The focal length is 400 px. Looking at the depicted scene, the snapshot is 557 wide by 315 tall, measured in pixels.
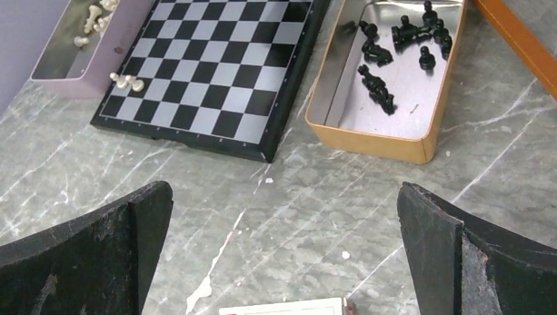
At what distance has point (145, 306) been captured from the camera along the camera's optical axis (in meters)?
0.417

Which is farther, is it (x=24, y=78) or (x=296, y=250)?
(x=24, y=78)

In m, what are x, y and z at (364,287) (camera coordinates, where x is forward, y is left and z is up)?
(0.338, -0.074, -0.111)

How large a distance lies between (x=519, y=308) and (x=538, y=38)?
1.265ft

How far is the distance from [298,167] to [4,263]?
0.342m

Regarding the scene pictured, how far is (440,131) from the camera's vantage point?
36.4 centimetres

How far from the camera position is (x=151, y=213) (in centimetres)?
13.3

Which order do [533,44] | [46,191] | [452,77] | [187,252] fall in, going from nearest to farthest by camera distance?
1. [533,44]
2. [452,77]
3. [187,252]
4. [46,191]

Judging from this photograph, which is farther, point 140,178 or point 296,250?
point 140,178

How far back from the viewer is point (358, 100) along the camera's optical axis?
0.409 metres

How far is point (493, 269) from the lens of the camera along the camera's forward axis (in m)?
0.075

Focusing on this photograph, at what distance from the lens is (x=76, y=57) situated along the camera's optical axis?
641 millimetres

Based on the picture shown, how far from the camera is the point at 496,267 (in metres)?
0.074

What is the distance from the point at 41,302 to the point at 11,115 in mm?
701

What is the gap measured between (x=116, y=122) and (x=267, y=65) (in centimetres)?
21.6

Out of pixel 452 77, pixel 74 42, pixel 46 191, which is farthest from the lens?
pixel 74 42

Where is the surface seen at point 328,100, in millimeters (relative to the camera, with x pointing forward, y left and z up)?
(410, -53, 60)

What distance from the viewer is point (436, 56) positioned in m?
0.393

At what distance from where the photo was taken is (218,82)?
0.478 metres

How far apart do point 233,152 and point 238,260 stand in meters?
0.115

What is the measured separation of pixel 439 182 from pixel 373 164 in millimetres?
62

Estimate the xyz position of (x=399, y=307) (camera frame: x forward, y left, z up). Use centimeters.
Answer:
(32.2, -9.9, -12.3)

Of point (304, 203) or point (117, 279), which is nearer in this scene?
point (117, 279)
